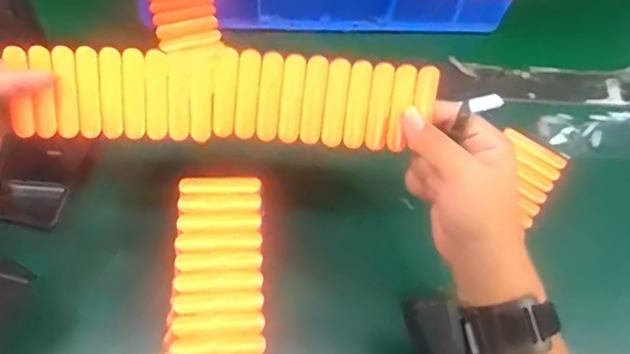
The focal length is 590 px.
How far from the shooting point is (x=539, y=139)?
1.918 ft

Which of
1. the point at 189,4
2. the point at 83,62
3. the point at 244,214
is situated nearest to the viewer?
the point at 83,62

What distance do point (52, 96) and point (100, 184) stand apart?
0.137 metres

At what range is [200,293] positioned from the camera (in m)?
0.426

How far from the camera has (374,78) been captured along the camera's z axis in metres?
0.415

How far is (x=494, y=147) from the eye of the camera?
0.423 metres

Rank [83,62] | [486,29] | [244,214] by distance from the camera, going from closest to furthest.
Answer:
1. [83,62]
2. [244,214]
3. [486,29]

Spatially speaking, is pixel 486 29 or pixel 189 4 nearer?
pixel 189 4

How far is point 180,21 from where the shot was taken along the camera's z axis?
0.581 metres

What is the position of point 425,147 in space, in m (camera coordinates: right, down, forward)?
(0.077, -0.021, 0.416)

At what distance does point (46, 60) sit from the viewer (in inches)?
15.58

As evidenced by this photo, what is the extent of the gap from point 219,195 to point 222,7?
24.1 cm

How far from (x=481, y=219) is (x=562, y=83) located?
294mm

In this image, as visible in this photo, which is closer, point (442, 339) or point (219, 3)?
point (442, 339)

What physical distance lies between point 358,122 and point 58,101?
21.3 cm

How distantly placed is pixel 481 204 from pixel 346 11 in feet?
0.987

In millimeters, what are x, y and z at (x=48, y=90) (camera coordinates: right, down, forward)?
(-185, -60, 399)

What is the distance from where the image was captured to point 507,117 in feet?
1.947

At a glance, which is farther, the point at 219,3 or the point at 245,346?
the point at 219,3

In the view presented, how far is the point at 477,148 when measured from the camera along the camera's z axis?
425 mm

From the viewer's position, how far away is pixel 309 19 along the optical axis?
24.71 inches

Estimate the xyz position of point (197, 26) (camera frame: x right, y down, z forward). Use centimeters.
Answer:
(-12.1, -15.4, 59.2)

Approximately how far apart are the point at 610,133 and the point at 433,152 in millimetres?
273
